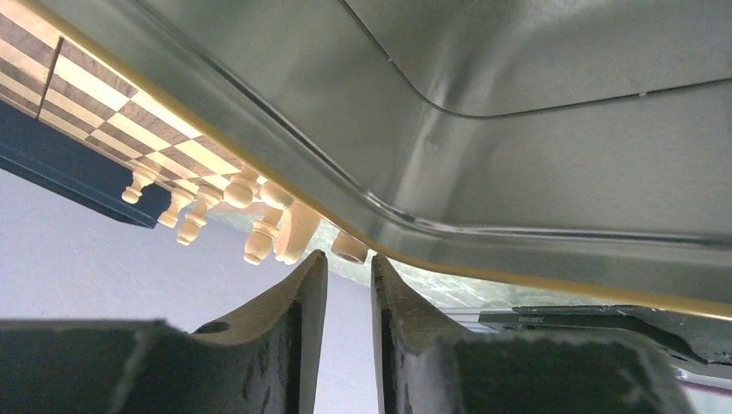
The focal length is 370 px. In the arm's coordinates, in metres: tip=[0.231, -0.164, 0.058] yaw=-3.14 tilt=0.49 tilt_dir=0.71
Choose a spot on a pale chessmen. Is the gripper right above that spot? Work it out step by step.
Pale chessmen: pixel (209, 196)
Where the gripper would land: (375, 195)
Gap right in the picture ~ -0.119 m
Gap up in the picture ~ -0.094 m
Picture right, in the arm's axes = (cos(yaw), sin(yaw)) = (cos(-3.14), sin(-3.14)) = (-1.000, -0.002)
Picture up, in the arm's axes = (-sin(yaw), cos(yaw)) = (0.002, -1.000)
Move = gap right * picture right + gap up * picture up = -0.119 * (-1.000, -0.002) + (-0.094) * (0.002, -1.000) = (0.119, 0.094) m
Goal = tip + move = (0.231, -0.164) + (0.119, 0.094) = (0.350, -0.070) m
Length of the move = sqrt(0.119**2 + 0.094**2) = 0.152 m
Lined up (within 0.02 m)? 0.152 >= 0.02, so no
